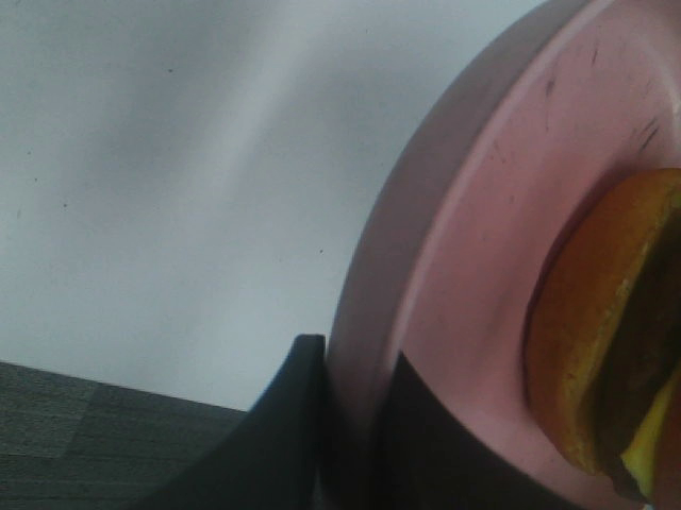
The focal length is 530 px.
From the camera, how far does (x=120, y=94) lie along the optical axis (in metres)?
0.20

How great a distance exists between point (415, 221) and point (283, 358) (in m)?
0.21

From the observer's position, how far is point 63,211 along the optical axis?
19.9 cm

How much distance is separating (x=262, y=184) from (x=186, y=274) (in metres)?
0.05

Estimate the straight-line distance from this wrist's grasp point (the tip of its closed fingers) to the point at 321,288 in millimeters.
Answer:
164

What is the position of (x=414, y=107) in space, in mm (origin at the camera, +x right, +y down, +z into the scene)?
(41, -70, 295)

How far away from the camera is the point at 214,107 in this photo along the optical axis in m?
0.23

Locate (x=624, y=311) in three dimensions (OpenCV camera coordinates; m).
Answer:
(0.076, 0.021, 0.143)

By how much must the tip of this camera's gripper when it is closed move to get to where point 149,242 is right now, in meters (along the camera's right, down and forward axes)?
(-0.079, -0.027, 0.100)

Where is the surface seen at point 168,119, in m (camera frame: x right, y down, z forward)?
(-0.069, -0.046, 0.214)

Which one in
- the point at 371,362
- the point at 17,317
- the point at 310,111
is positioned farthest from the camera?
the point at 310,111

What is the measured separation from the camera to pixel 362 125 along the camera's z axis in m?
0.27

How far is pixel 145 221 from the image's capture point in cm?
21.8

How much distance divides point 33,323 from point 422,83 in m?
0.22

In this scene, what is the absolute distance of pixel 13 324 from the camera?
0.644 ft

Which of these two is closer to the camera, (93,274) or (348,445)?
(348,445)

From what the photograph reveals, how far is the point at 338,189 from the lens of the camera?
0.28 meters

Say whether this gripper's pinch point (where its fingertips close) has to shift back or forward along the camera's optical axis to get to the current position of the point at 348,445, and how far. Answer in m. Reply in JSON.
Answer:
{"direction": "back", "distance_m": 0.033}

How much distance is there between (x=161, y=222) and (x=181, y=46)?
0.07 m

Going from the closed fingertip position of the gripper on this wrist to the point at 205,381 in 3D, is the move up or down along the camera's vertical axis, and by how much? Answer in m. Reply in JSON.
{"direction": "down", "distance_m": 0.039}

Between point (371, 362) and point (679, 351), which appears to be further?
point (679, 351)

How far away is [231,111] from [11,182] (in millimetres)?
88

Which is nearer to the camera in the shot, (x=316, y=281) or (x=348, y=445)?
(x=348, y=445)

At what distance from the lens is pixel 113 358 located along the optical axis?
223 millimetres

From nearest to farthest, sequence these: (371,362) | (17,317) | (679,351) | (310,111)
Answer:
(371,362) → (679,351) → (17,317) → (310,111)

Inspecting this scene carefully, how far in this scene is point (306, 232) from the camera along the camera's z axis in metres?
0.27

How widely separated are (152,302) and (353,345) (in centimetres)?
16.1
